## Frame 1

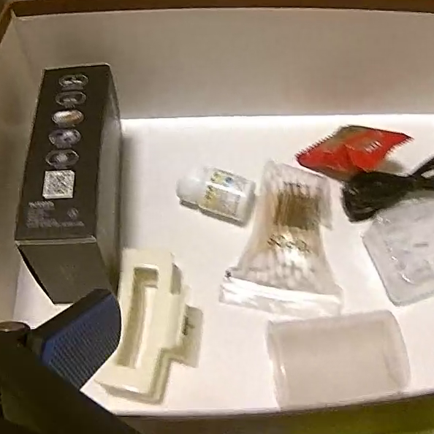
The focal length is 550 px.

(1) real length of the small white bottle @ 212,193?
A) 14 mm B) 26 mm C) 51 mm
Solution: C) 51 mm
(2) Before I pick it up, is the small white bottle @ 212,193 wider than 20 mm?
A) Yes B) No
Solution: A) Yes
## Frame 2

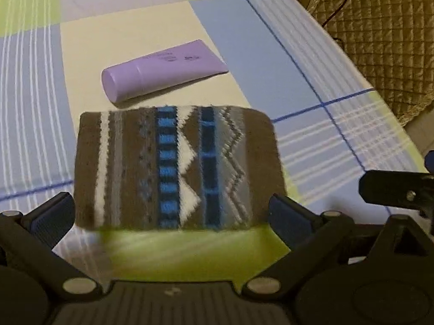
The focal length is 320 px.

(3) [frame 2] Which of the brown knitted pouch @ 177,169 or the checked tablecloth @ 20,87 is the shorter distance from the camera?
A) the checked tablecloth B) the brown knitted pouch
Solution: B) the brown knitted pouch
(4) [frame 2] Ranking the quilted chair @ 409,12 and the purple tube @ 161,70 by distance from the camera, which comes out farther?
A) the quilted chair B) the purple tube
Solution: A) the quilted chair
